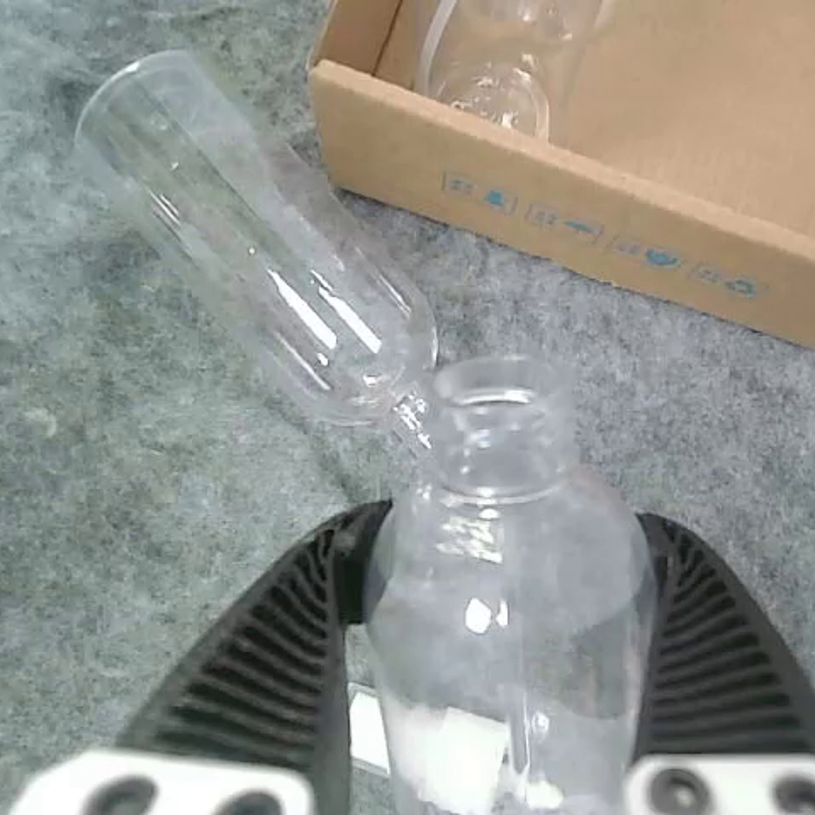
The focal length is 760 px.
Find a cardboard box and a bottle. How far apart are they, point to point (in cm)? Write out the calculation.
Cardboard box: pixel (763, 170), depth ≈ 23.3 cm
Bottle: pixel (510, 586), depth ≈ 11.4 cm
Gap in the image plane ≈ 12.4 cm
Depth gap = 23.3 - 11.4 = 11.9 cm
Distance = sqrt(gap in the image plane^2 + depth gap^2) = sqrt(12.4^2 + 11.9^2) = 17.2 cm
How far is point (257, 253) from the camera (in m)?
0.207
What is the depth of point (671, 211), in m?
0.170
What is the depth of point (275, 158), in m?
0.213
